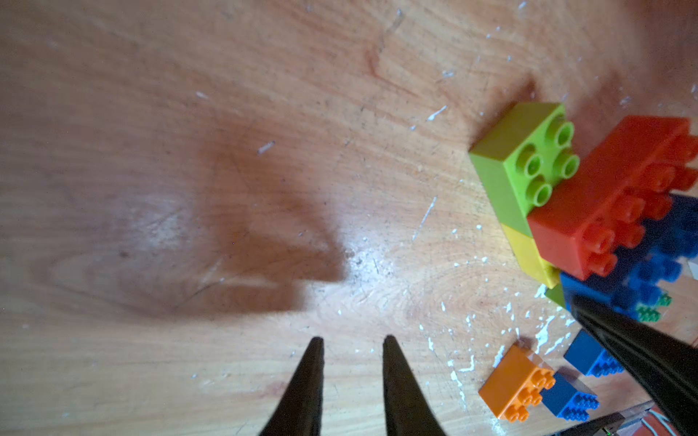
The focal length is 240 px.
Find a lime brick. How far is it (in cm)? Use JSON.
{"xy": [524, 158], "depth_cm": 9.8}
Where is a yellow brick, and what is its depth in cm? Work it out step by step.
Position in the image: (534, 265)
Endpoints: (501, 224), (554, 286)
Size in pixels = sqrt((554 - 501)^2 + (286 - 224)^2) = 82 px
Actual size ≈ 4.7 cm
Distance from the camera = focal length * actual size / size in pixels = 240 * 4.7 / 82 = 13.8 cm
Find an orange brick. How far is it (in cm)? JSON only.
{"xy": [522, 376], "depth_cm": 17.8}
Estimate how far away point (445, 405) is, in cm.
18.7
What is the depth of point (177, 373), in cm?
9.8
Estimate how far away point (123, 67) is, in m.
0.06
